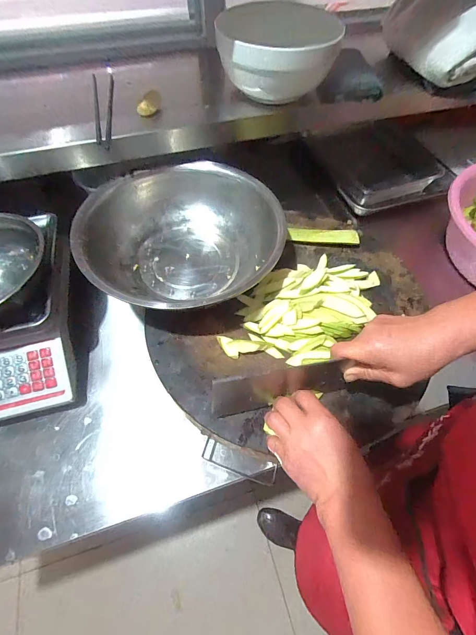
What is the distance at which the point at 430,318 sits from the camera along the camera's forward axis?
331 mm

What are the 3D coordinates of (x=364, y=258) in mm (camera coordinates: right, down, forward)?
(239, -112, 565)

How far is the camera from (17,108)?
0.72 metres

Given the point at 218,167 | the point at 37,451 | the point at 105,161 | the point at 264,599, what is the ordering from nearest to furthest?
1. the point at 37,451
2. the point at 105,161
3. the point at 218,167
4. the point at 264,599

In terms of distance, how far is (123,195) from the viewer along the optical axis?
0.54 meters

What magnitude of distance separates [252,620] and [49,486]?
0.98 metres

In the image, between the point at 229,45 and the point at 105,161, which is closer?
the point at 229,45

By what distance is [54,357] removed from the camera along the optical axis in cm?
45.2

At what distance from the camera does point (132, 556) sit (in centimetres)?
99.8

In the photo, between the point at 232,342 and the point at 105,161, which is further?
the point at 105,161

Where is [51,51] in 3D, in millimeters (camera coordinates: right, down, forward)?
(-411, -588, 661)

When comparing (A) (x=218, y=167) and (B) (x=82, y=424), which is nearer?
(B) (x=82, y=424)

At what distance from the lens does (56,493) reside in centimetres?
41.6

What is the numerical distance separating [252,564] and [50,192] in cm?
123.0

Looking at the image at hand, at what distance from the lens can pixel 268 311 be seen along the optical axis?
0.47 m

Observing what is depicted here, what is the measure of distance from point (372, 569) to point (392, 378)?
6.81 inches

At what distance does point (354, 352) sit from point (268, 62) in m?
0.45

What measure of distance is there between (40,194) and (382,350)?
23.53 inches

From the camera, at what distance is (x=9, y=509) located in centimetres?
40.1

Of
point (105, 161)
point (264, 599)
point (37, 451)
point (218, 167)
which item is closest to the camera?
point (37, 451)

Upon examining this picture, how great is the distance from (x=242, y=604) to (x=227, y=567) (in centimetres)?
11.4

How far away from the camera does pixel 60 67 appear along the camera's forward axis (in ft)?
2.25

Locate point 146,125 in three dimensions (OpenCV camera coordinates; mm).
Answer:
(-154, -325, 505)
